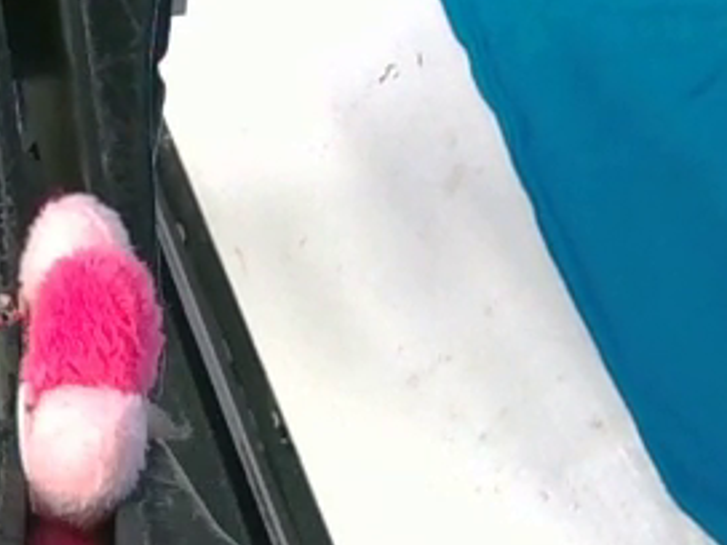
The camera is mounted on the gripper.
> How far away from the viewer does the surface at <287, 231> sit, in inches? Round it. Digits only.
19
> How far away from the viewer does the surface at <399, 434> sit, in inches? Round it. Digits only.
16
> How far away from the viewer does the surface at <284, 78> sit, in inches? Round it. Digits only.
20
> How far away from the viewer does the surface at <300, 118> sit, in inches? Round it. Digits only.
19
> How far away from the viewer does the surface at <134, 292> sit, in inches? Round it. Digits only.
5
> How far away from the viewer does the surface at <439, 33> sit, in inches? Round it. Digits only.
18
